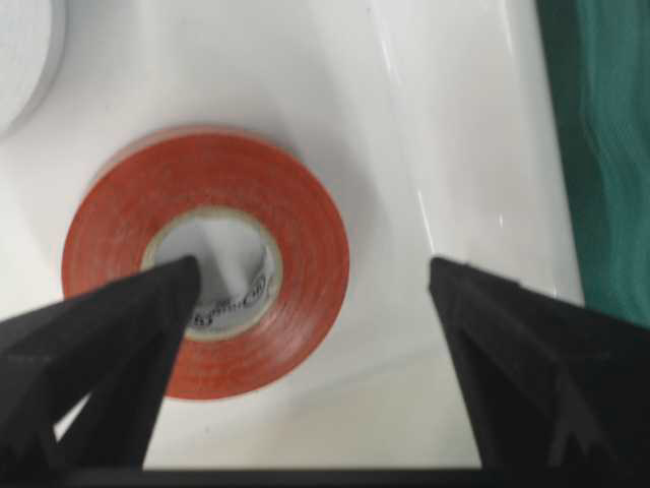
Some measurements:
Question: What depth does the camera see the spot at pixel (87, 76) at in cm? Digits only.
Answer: 17.5

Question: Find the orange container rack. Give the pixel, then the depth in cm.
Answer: not in the image

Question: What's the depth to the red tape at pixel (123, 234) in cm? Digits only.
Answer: 16.9

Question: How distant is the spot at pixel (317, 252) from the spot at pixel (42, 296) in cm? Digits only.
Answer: 8.1

